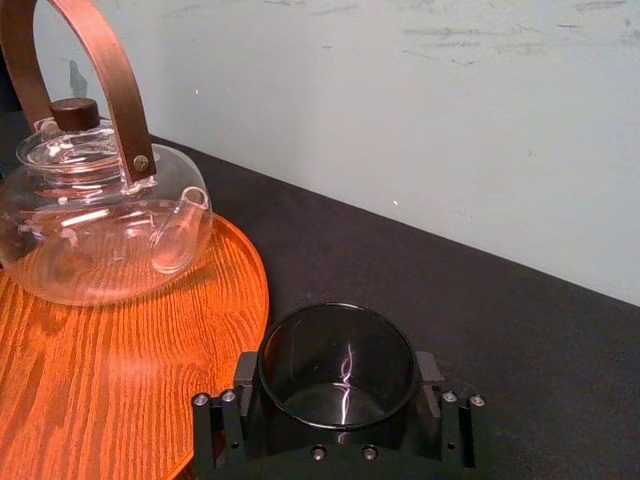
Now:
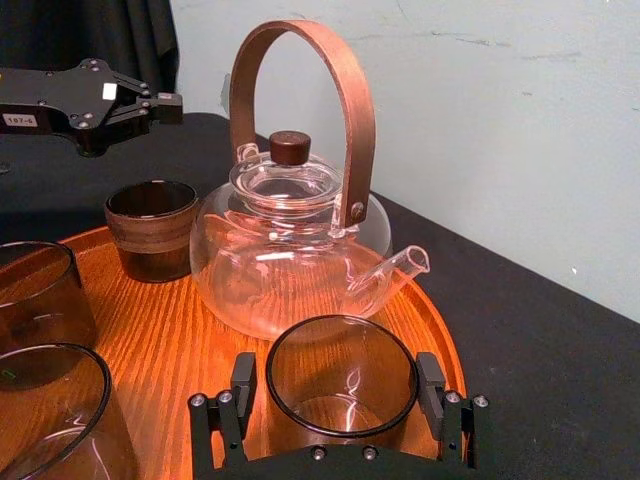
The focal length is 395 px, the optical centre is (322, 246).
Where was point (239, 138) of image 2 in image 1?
[35, 113]
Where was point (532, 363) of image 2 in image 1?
[345, 283]
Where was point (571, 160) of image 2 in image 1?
[370, 103]
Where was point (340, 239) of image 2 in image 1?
[135, 195]
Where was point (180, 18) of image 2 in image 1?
out of view
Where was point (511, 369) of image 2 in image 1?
[325, 291]
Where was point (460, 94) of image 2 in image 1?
[276, 55]
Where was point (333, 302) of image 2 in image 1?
[141, 256]
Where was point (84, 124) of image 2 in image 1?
out of view
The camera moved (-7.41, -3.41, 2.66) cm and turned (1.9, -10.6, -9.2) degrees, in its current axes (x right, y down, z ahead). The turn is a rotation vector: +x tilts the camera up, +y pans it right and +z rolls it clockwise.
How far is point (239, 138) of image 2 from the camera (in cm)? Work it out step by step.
In image 1: (35, 113)
Lens distortion: small
Without the rotation = (35, 113) rotated by (-1.9, 10.6, 9.2) degrees = (157, 106)
Disparity in x = 157 - 239 = -82 px
Pixels from centre = 157 - 322 = -165 px
Depth = (focal length * move right - pixels from centre * move ahead) / disparity = (395 * (-7.41) - (-165) * 2.66) / (-82) = (-2926.95 - (-438.9)) / (-82) = -2488.05 / (-82) = 30.3 cm
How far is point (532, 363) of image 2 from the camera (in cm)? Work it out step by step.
In image 1: (345, 283)
Lens distortion: small
Without the rotation = (345, 283) rotated by (-1.9, 10.6, 9.2) degrees = (412, 307)
Disparity in x = 412 - 532 = -120 px
Pixels from centre = 412 - 322 = 90 px
Depth = (focal length * move right - pixels from centre * move ahead) / disparity = (395 * (-7.41) - 90 * 2.66) / (-120) = (-2926.95 - 239.4) / (-120) = -3166.35 / (-120) = 26.4 cm
